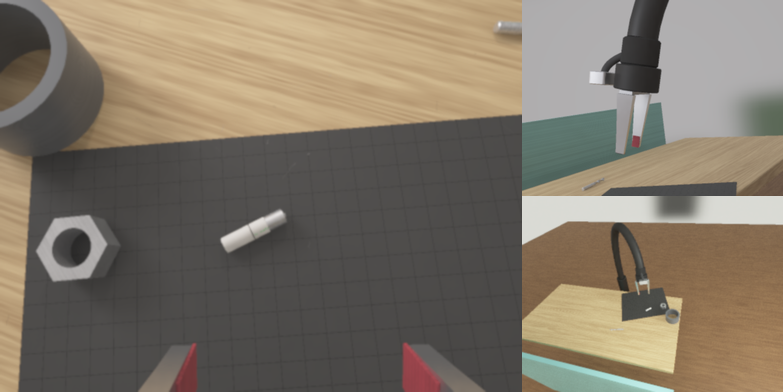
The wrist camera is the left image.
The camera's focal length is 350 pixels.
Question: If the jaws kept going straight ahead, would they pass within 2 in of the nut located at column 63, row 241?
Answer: No.

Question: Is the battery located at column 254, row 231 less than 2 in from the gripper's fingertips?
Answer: No.

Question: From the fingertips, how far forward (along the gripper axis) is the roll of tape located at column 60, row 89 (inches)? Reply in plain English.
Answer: Depth-wise, along the approach, the roll of tape located at column 60, row 89 lies in front of the fingers by 4.2 in.

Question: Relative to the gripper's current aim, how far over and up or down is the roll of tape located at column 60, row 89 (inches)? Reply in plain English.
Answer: The gripper is lined up with the roll of tape located at column 60, row 89 once it moves 5.3 in to the left and 4.4 in up.

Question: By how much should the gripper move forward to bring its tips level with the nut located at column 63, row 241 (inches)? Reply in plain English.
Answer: The gripper's remaining advance to be level with the nut located at column 63, row 241 is 4.6 in.

